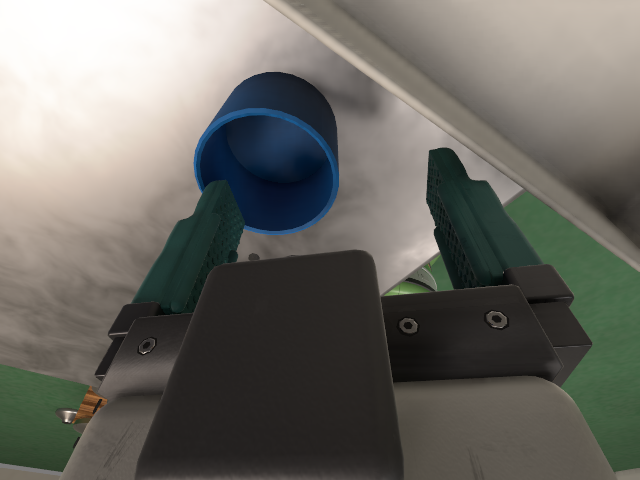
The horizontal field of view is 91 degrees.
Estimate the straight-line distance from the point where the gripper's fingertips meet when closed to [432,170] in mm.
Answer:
49

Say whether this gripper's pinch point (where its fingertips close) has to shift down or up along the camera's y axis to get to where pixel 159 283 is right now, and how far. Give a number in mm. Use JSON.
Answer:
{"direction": "down", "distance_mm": 39}

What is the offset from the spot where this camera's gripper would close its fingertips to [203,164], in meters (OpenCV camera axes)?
(-0.062, -0.013, 0.003)

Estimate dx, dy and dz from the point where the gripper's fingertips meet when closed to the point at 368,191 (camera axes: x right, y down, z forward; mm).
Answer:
(31, -10, 70)

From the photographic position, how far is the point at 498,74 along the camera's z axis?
171 mm

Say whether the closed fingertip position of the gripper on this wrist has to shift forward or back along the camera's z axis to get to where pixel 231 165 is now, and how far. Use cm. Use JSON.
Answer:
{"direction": "forward", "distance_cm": 4.1}

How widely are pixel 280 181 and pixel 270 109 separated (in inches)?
3.34

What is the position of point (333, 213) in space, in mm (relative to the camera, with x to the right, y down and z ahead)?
(10, -20, 240)

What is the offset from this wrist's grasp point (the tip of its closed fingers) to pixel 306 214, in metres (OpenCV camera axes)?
(-0.012, 0.010, 0.026)

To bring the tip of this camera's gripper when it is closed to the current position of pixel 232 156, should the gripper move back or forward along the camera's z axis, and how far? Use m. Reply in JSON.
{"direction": "forward", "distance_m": 0.046}

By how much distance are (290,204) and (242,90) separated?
0.226ft

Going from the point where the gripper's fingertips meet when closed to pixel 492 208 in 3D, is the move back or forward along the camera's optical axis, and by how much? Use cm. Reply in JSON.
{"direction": "back", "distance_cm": 5.2}

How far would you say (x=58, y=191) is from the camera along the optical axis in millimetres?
232

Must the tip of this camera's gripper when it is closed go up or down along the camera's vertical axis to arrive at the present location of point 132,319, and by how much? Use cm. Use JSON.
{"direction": "down", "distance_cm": 4.8}

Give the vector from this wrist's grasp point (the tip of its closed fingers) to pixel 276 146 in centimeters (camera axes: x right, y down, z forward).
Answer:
(-3.2, -3.4, 4.4)

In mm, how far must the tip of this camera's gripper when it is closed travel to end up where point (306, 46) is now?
78

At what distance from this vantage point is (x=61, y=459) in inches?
162.55

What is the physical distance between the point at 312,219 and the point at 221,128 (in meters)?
0.075

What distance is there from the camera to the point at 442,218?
0.129 meters

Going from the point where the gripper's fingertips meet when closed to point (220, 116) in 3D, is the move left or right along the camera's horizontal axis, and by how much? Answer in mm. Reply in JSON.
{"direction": "left", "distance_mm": 48}
